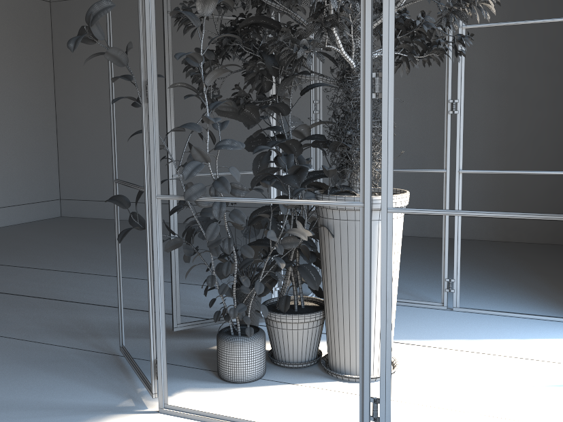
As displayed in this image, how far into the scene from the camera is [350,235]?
11.2ft

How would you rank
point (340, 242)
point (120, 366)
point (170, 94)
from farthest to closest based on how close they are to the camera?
point (170, 94) → point (120, 366) → point (340, 242)

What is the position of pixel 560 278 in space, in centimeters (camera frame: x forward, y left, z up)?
(596, -276, -66)

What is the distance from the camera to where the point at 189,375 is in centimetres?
367

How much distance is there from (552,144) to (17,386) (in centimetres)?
668

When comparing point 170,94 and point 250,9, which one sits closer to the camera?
point 170,94

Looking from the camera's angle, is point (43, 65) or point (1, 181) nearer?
point (1, 181)

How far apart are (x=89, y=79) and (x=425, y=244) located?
633 centimetres

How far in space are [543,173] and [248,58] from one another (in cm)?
559

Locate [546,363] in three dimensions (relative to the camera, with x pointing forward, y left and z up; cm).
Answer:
(377, -165, -95)

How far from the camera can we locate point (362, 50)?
8.32 feet

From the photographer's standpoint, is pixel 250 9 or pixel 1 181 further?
pixel 1 181

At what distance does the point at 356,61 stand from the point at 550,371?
86.3 inches

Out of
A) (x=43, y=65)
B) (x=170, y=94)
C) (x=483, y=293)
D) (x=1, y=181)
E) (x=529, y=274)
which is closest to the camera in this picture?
(x=170, y=94)

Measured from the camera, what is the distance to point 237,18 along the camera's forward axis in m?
3.72

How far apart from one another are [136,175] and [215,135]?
168 cm

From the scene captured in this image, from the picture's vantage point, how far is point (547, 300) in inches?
204

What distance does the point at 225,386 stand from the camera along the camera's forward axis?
3.50 metres

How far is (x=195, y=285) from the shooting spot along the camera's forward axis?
5.84m

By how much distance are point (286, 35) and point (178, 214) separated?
23.9 feet

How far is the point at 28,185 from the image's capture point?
10221 mm

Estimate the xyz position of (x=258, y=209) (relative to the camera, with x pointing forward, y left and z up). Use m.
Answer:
(3.69, 0.14, 0.01)

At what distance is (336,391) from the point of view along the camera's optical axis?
11.2 feet
